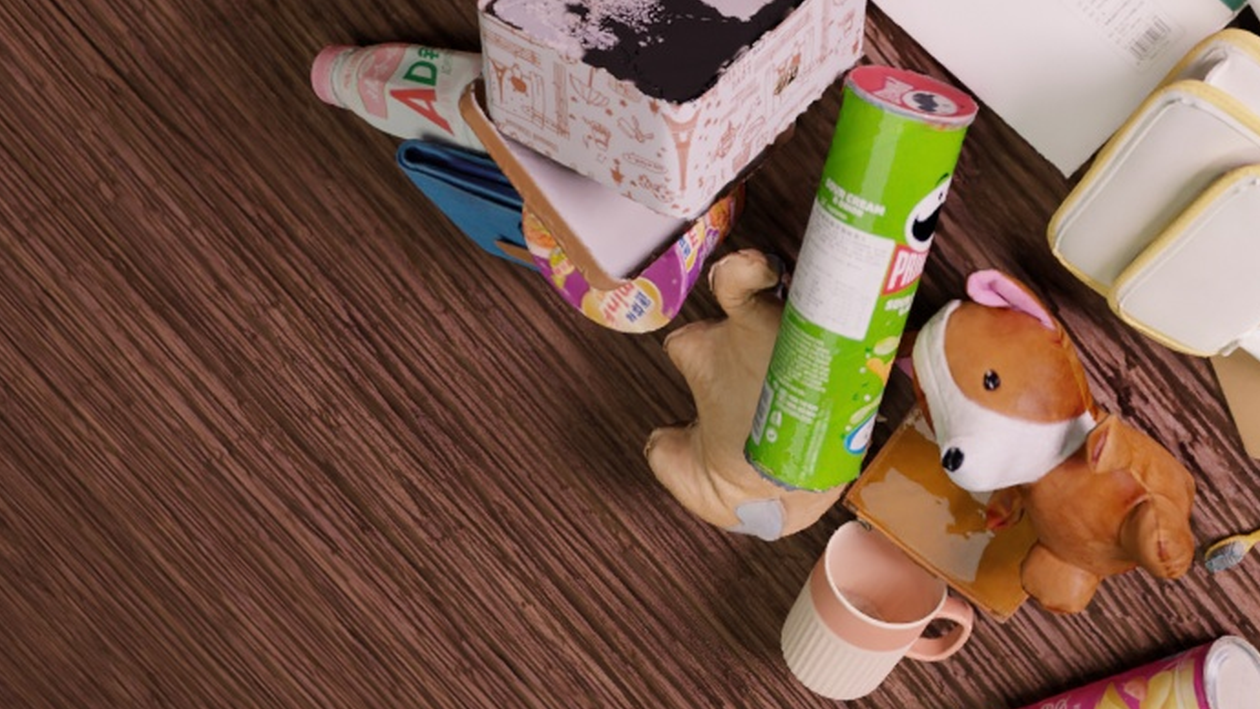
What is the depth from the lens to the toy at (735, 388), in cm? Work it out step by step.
Edge pixels: (713, 262), (794, 535)
True span parallel to the image plane ≈ 17.5 cm
Span in pixels = sqrt((794 - 713)^2 + (535 - 262)^2) = 285 px
Focal length ≈ 1680 px
Depth = focal length * true span / span in pixels = 1680 * 17.5 / 285 = 103.2 cm
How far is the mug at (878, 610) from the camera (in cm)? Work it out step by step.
Edge pixels: (828, 540), (963, 646)
True span parallel to the image plane ≈ 11.5 cm
Span in pixels = sqrt((963 - 828)^2 + (646 - 540)^2) = 172 px
Depth = focal length * true span / span in pixels = 1680 * 11.5 / 172 = 112.3 cm
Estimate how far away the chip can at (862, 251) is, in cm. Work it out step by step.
Edge pixels: (918, 74), (784, 488)
True span parallel to the image plane ≈ 24.0 cm
Span in pixels = sqrt((918 - 784)^2 + (488 - 74)^2) = 435 px
Depth = focal length * true span / span in pixels = 1680 * 24.0 / 435 = 92.7 cm
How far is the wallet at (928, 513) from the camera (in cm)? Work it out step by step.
Edge pixels: (863, 469), (1027, 597)
True span parallel to the image plane ≈ 13.0 cm
Span in pixels = sqrt((1027 - 863)^2 + (597 - 469)^2) = 208 px
Depth = focal length * true span / span in pixels = 1680 * 13.0 / 208 = 105.0 cm
